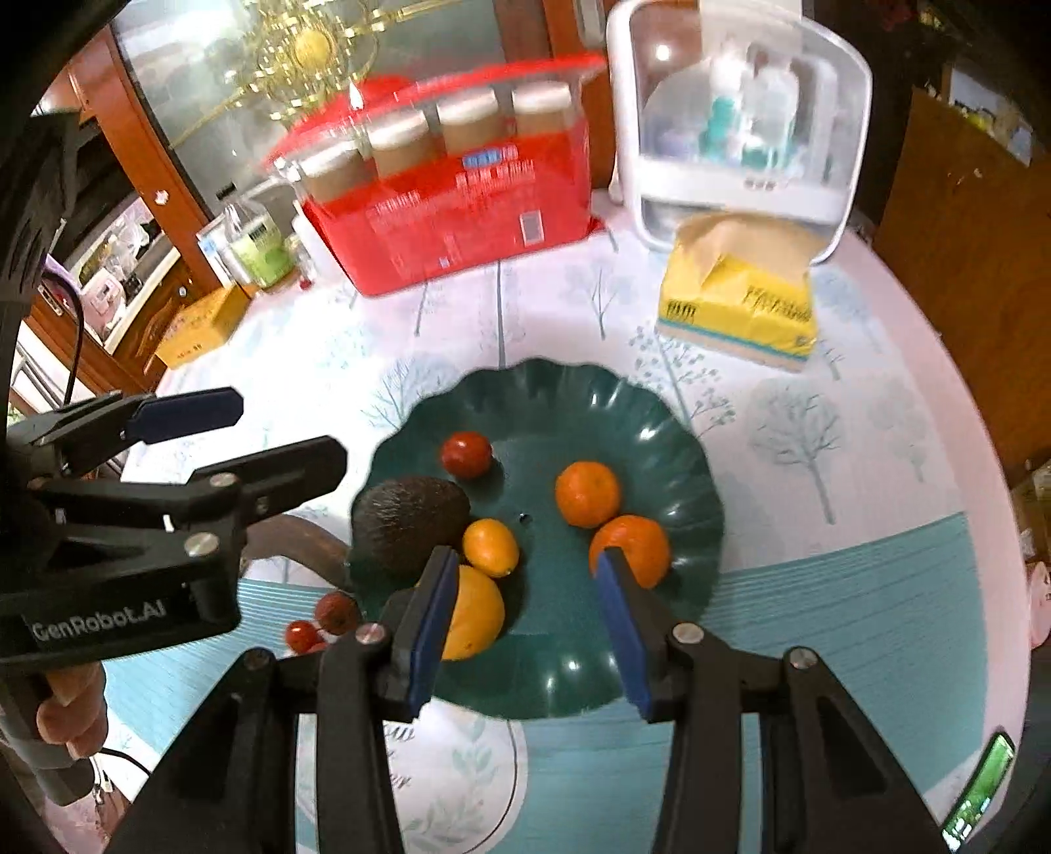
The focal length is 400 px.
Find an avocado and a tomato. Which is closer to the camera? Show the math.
Avocado: pixel (402, 517), depth: about 22.0 cm
Tomato: pixel (465, 452), depth: about 26.3 cm
Comparison: 22.0 < 26.3
Closer: avocado
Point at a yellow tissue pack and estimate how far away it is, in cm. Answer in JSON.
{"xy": [735, 289], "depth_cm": 26.3}
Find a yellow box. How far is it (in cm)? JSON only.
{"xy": [202, 327], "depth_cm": 43.4}
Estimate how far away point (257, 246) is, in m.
0.42
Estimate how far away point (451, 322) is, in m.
0.37
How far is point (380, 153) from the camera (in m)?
0.27
